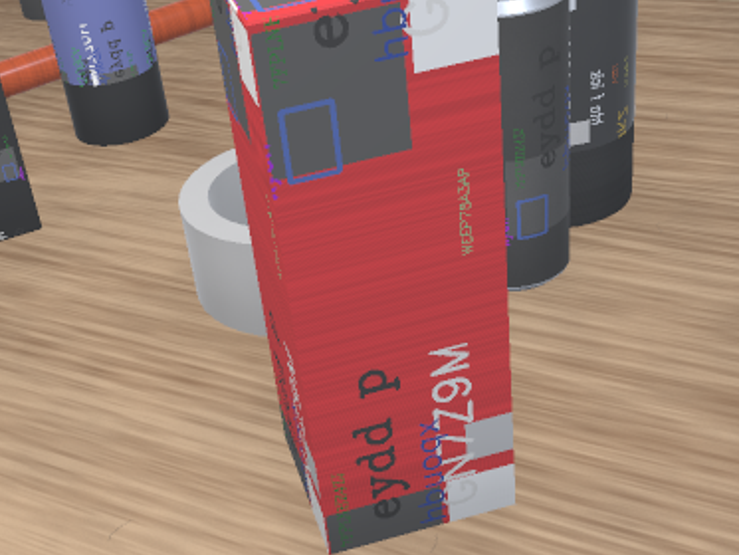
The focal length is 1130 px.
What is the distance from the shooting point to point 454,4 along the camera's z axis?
0.975ft

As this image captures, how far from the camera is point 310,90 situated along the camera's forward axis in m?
0.297

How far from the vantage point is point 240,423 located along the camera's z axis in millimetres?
449

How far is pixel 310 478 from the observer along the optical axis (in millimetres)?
388

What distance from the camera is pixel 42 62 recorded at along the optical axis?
748mm

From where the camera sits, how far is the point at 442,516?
1.290 feet

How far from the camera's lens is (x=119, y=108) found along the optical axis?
661 millimetres
